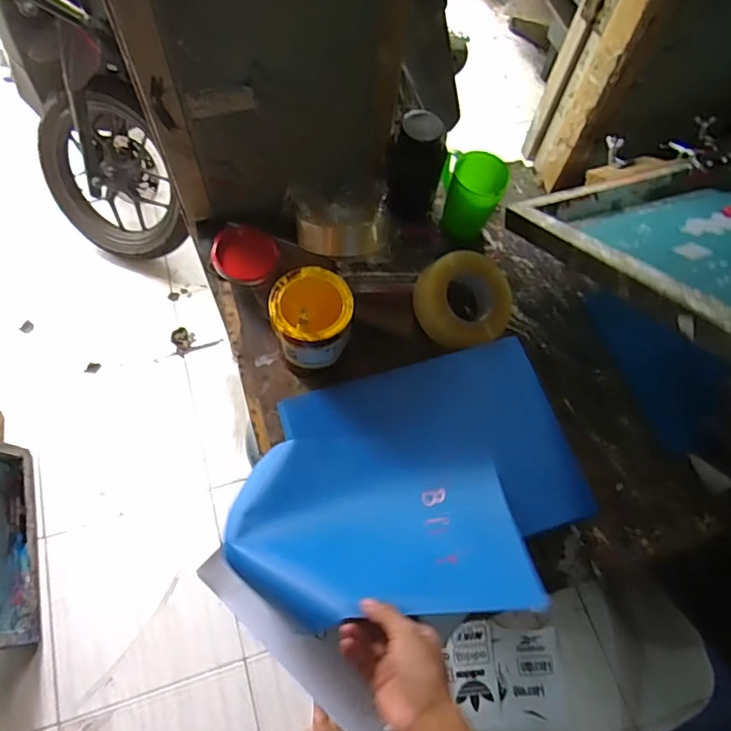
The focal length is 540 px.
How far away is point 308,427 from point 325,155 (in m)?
0.422

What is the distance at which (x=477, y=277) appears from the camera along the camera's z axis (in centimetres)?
81.0

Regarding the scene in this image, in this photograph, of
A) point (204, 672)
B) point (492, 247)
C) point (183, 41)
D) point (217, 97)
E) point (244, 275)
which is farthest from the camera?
point (204, 672)

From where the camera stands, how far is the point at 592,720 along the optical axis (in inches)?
47.95

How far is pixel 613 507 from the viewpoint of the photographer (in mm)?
782

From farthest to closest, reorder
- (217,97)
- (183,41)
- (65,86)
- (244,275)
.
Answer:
1. (65,86)
2. (244,275)
3. (217,97)
4. (183,41)

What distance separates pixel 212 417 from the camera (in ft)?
4.696

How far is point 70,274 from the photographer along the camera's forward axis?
64.90 inches

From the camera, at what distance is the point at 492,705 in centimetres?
121.1

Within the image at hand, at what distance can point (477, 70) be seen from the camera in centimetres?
213.2

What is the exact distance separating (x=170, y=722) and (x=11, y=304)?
121.7 centimetres

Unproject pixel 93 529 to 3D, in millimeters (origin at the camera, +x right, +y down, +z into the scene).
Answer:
(-655, 395, 1306)

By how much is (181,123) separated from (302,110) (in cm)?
16.9

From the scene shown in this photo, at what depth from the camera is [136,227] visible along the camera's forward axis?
1598mm

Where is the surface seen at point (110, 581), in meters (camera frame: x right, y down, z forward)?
(-0.597, 0.508, 1.271)

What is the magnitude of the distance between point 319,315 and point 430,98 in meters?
0.933

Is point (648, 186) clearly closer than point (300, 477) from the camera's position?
No

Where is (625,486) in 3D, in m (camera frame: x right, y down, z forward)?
(0.382, 0.177, 0.794)

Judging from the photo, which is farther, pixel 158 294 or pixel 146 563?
pixel 158 294

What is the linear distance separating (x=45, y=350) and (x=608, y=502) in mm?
1467

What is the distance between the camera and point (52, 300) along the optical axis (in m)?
1.601

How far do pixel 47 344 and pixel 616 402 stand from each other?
1460 mm

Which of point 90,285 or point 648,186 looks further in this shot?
point 90,285
